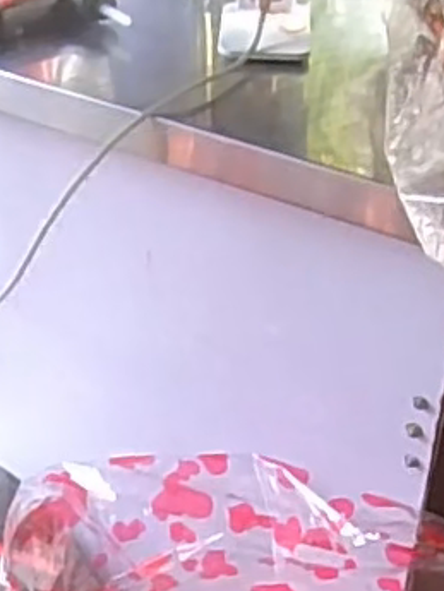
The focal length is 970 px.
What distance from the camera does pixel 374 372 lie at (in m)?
0.624

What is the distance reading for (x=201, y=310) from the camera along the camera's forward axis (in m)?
0.675

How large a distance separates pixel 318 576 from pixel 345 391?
14.2cm

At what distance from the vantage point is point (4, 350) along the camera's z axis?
32.42 inches

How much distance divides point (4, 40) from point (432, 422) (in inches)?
15.32

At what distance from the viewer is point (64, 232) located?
2.310 ft

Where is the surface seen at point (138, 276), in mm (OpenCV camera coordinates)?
(-59, -13, 687)

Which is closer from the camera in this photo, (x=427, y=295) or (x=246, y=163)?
(x=427, y=295)

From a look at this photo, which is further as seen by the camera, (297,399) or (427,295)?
(297,399)

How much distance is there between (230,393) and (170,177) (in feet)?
0.531

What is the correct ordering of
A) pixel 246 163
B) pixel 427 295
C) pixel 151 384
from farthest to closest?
pixel 151 384
pixel 246 163
pixel 427 295

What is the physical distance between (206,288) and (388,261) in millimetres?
140

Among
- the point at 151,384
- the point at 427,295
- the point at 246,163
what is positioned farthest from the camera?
the point at 151,384

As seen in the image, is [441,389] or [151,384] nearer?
[441,389]

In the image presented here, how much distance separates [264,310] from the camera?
64.9cm

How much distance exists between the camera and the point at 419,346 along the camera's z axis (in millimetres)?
593

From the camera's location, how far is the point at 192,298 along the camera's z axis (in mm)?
674

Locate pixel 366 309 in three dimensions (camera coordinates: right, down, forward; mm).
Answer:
(90, 9, 605)

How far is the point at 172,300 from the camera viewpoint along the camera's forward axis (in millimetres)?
683

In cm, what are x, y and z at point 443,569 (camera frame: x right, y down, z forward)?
(14.6, 18.2, 63.6)

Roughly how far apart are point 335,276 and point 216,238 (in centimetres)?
8.5

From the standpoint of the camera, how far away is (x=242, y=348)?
67.1 cm
